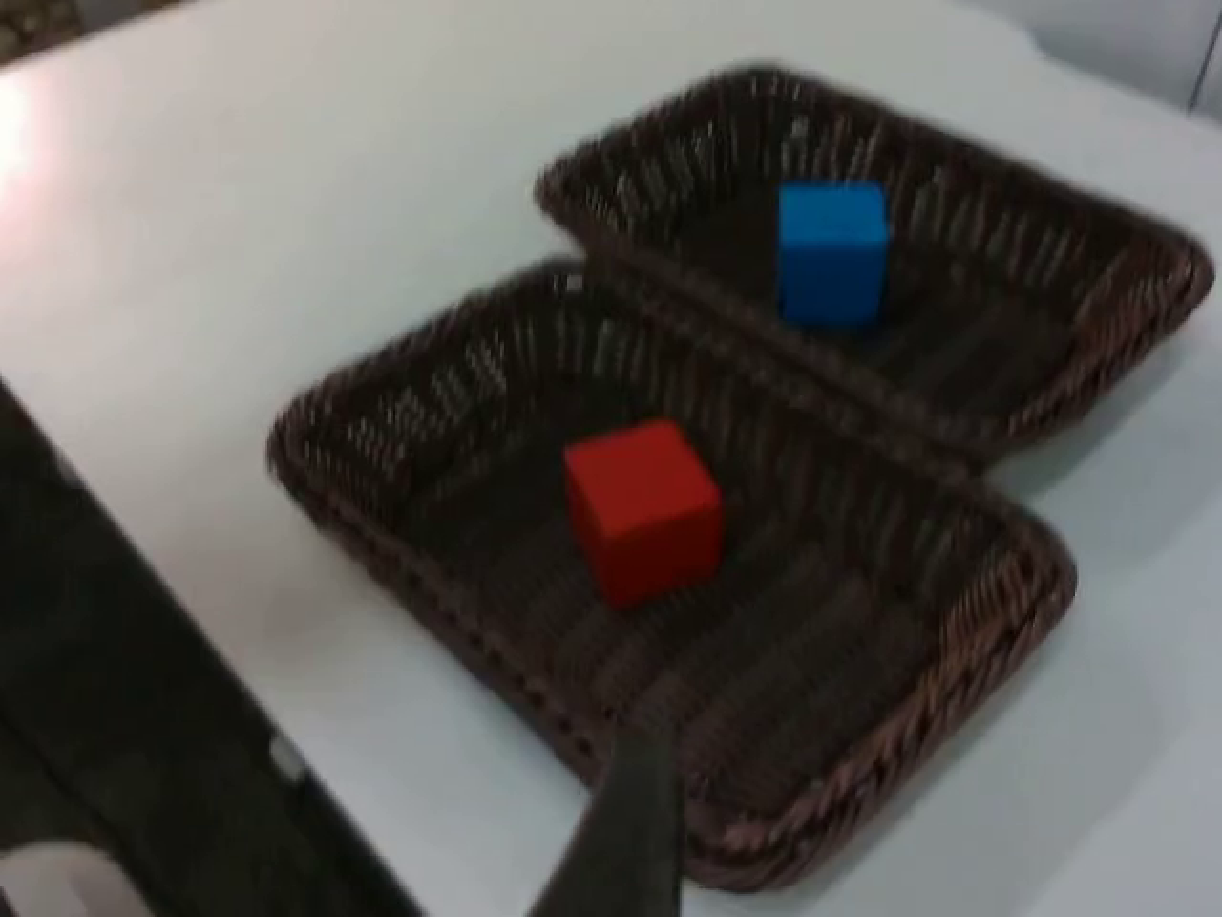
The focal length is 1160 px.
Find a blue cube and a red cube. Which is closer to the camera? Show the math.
Blue cube: pixel (829, 249), depth ~ 54.9 cm
Red cube: pixel (644, 509), depth ~ 44.3 cm
Compare the depths: 44.3 < 54.9
Closer: red cube
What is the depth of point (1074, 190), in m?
0.568
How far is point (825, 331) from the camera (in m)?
0.585
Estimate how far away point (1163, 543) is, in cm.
50.5
